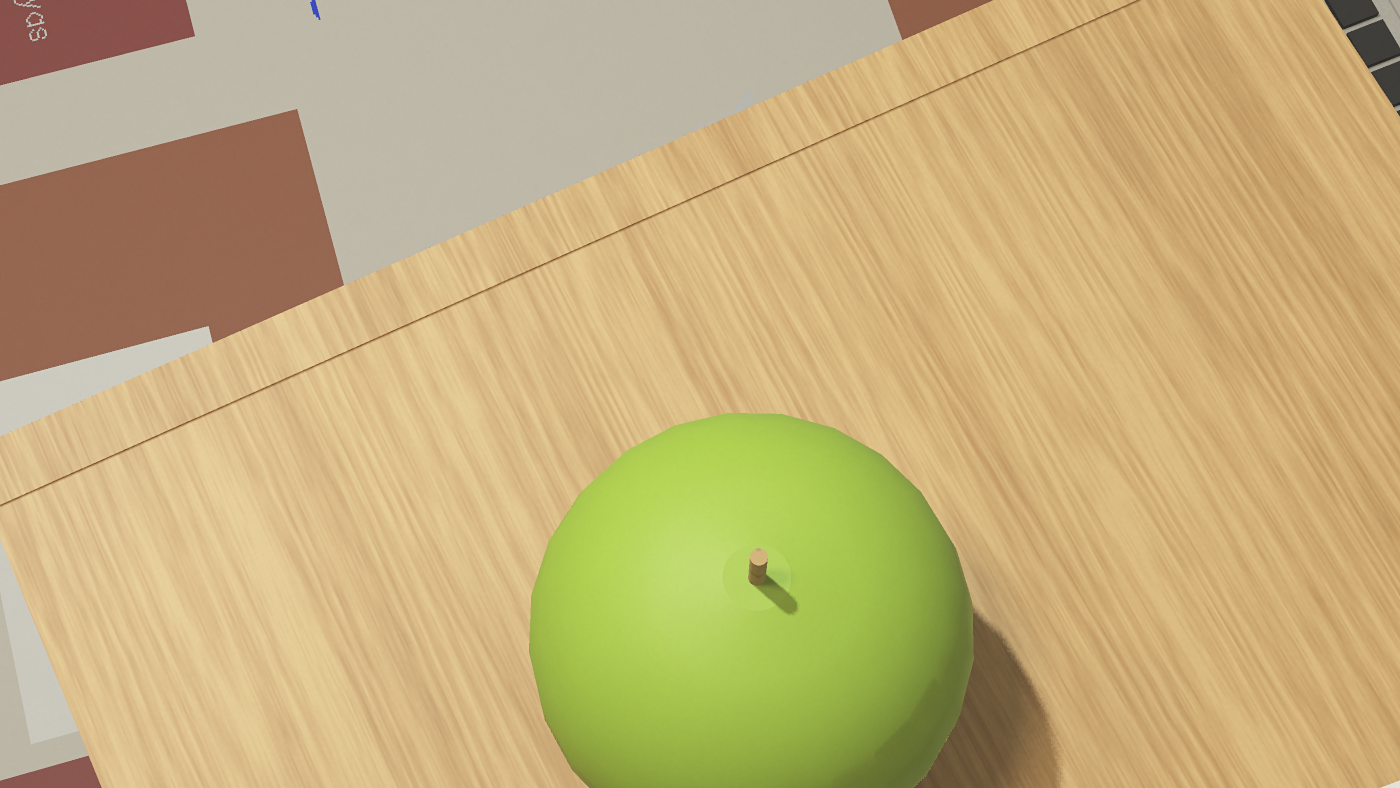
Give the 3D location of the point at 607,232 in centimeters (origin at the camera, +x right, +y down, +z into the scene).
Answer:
(-1.6, -2.9, 43.2)

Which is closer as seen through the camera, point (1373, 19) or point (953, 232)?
point (953, 232)

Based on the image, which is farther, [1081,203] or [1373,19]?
[1373,19]

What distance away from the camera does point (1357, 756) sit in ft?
1.31

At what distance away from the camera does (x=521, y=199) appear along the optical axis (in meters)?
0.95

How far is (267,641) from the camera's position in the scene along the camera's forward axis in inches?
15.99

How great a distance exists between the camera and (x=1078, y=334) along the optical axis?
427mm

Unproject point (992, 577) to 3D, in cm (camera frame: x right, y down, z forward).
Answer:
(4.9, 3.1, 41.1)

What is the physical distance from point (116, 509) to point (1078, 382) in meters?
0.17

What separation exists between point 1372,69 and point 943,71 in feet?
1.85

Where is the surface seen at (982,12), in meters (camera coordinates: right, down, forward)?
(0.052, -0.070, 0.448)

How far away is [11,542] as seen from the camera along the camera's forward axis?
1.351 ft

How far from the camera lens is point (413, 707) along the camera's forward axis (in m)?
0.40

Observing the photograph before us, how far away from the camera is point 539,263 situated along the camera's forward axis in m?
0.43

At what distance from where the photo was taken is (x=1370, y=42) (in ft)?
3.15

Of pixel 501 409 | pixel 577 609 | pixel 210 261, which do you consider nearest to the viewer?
pixel 577 609

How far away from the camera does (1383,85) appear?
95.2cm

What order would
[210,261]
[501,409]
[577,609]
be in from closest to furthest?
[577,609]
[501,409]
[210,261]

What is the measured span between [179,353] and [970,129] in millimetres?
547

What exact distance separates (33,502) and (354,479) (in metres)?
0.06

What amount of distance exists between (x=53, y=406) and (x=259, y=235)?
0.335 ft

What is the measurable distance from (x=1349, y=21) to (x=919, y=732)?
26.65 inches
